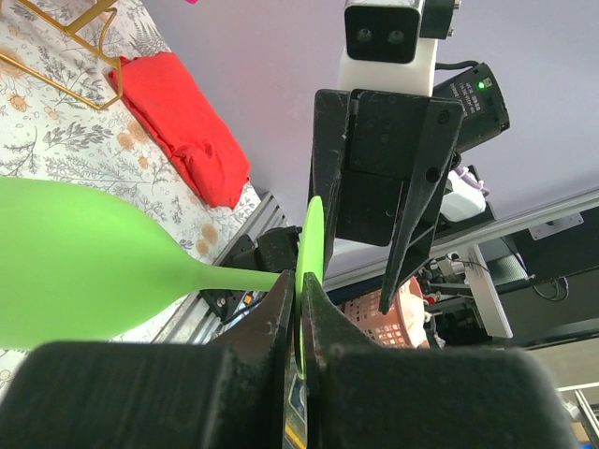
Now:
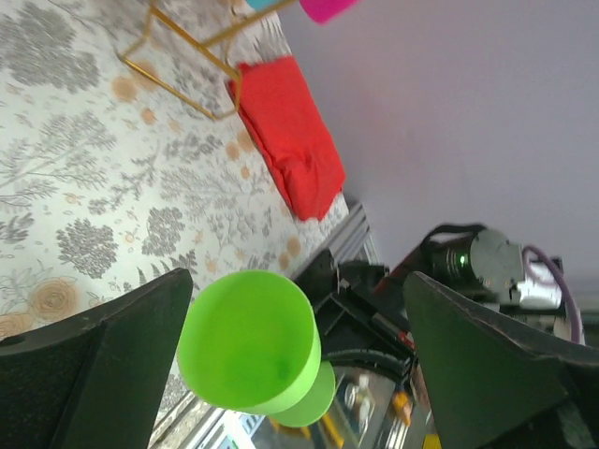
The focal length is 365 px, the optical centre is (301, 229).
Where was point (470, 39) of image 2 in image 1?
[333, 20]
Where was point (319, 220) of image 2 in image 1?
[232, 208]
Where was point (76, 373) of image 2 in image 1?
on the gripper
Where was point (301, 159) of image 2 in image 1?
[201, 148]
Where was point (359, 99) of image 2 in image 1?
[248, 90]
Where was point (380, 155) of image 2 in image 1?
[279, 141]
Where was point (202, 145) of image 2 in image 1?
[90, 134]
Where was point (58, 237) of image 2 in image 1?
out of view
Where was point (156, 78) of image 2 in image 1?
[21, 64]
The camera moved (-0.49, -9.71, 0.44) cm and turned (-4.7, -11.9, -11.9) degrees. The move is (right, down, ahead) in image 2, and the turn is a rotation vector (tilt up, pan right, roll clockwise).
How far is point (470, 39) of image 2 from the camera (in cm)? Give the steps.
Match in image 1: (333, 20)
Lens distortion: small
Without the rotation = (333, 20) rotated by (4.7, 11.9, 11.9) degrees = (467, -14)
Disparity in y = -14 - 39 = -53 px
Pixels from centre = -14 - 229 = -243 px
Depth = (focal length * move down - pixels from centre * move ahead) / disparity = (365 * (-9.71) - (-243) * 0.44) / (-53) = (-3544.15 - (-106.92)) / (-53) = -3437.23 / (-53) = 64.9 cm
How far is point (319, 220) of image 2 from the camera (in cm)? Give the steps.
Match in image 1: (232, 208)
Lens distortion: small
Without the rotation = (232, 208) rotated by (4.7, 11.9, 11.9) degrees = (317, 173)
Disparity in y = 173 - 220 = -47 px
Pixels from centre = 173 - 229 = -56 px
Depth = (focal length * move down - pixels from centre * move ahead) / disparity = (365 * (-9.71) - (-56) * 0.44) / (-47) = (-3544.15 - (-24.64)) / (-47) = -3519.51 / (-47) = 74.9 cm
